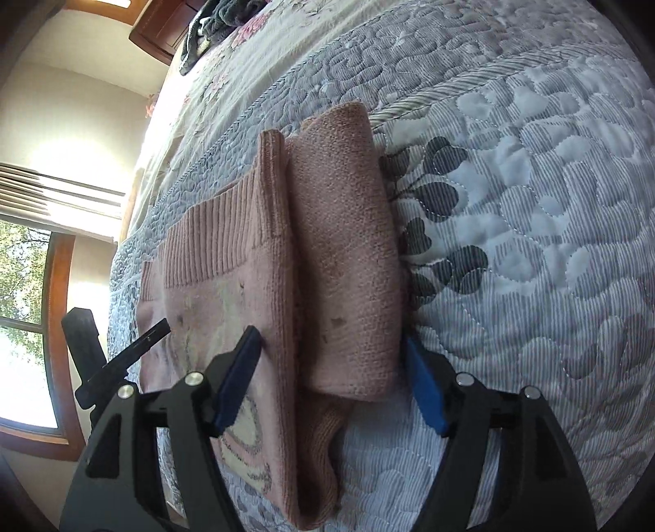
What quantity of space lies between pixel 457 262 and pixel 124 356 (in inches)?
12.49

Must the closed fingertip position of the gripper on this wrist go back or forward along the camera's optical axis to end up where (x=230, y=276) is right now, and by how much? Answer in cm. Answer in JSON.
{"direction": "forward", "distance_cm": 5.7}

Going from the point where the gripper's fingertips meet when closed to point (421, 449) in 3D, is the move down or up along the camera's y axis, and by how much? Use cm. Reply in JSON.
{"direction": "down", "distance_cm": 4.6}

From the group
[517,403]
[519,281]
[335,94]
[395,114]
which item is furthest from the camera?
[335,94]

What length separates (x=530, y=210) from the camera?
7.8 cm

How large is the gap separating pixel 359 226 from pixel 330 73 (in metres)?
0.183

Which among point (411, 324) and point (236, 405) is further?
point (411, 324)

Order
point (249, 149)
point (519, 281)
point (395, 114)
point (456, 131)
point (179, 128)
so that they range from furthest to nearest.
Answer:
point (179, 128)
point (249, 149)
point (395, 114)
point (456, 131)
point (519, 281)

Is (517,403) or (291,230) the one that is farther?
(291,230)

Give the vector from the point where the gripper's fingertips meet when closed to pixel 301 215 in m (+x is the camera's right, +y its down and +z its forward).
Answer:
(-0.016, -0.066, 0.005)

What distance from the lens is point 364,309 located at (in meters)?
0.108

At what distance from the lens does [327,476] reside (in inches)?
4.31

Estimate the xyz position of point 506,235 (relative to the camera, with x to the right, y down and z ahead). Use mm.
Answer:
(74, -14, 85)

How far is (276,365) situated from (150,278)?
410 mm

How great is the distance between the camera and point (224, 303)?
190mm

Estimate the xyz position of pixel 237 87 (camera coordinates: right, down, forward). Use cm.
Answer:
(-17.0, -33.8, 35.6)

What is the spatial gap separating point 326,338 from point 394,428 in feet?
0.187

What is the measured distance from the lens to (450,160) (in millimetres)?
108

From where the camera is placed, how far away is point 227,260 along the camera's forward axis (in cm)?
19.1

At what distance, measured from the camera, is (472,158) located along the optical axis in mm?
99

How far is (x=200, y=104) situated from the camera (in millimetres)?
475

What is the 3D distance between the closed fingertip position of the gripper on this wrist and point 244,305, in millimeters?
71

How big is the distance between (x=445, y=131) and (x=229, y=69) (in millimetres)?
574

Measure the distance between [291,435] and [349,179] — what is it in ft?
0.449

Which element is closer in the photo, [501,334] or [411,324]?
[501,334]

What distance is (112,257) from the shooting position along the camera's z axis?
1.122 m

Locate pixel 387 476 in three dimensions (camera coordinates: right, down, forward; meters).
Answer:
(0.030, 0.106, 0.093)
